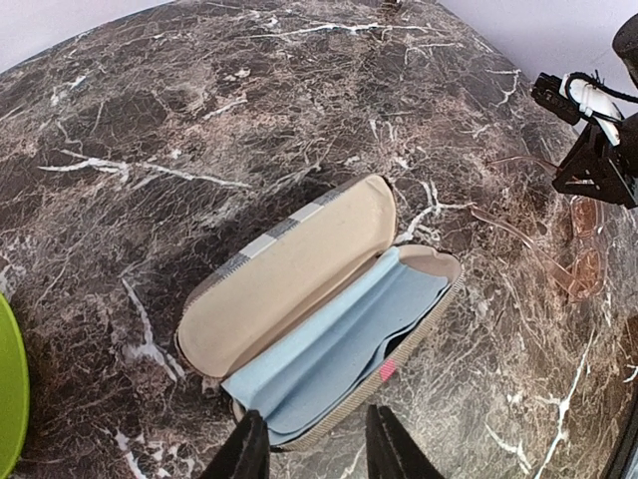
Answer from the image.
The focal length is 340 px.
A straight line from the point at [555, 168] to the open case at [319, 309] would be 0.370 m long.
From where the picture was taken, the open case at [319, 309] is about 0.194 m away.
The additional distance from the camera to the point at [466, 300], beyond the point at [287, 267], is 0.058 m.
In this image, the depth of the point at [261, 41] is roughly 0.311 m.
